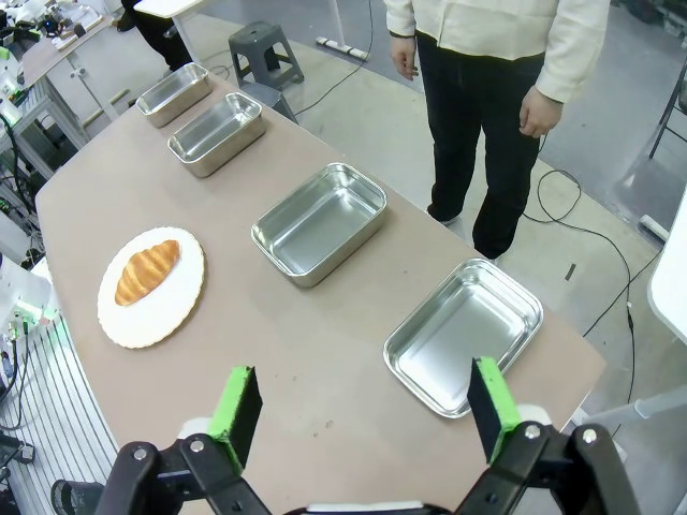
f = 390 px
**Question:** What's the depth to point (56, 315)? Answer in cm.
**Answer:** 78.6cm.

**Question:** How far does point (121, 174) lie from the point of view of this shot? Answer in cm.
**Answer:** 76.8cm.

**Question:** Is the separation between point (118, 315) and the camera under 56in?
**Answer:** Yes.

